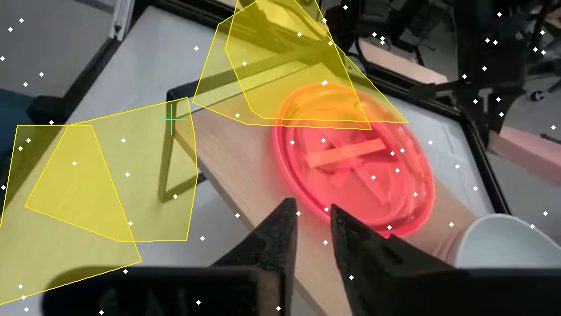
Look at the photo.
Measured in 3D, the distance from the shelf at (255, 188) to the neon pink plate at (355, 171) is 9.2cm.
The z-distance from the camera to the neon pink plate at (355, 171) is 24.7cm.
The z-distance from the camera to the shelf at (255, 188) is 21.0cm.
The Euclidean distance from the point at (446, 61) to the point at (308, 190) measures 315.5cm.
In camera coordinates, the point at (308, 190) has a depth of 21.2cm.
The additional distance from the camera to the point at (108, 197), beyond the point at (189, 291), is 27.0cm.
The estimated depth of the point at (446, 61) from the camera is 275.1cm.
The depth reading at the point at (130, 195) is 31.6cm.
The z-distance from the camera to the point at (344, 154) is 25.3cm.
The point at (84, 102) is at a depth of 35.6cm.
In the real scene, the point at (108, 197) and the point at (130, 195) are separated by 2.1cm, point to point.
